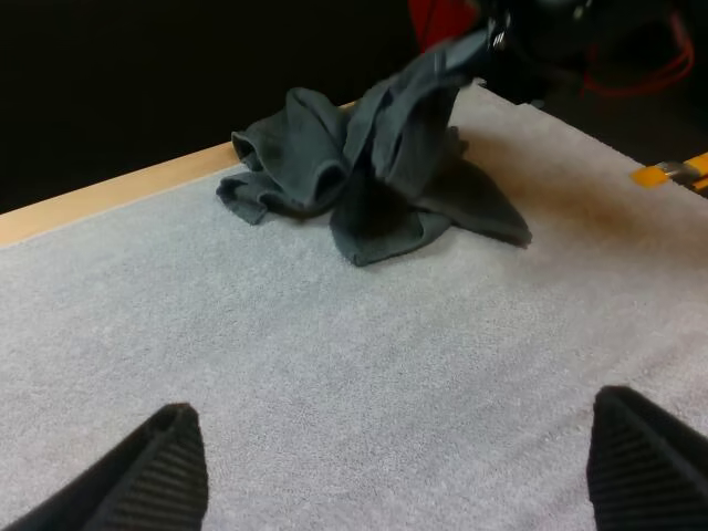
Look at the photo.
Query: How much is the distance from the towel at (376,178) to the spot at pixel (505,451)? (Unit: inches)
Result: 10.8in
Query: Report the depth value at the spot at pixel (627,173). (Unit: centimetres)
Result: 72.8cm
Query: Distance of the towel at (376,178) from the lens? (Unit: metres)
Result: 0.617m
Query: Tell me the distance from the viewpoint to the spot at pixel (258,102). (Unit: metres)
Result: 0.814m
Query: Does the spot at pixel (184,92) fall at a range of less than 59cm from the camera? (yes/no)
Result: no
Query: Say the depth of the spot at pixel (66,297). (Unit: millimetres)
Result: 569mm
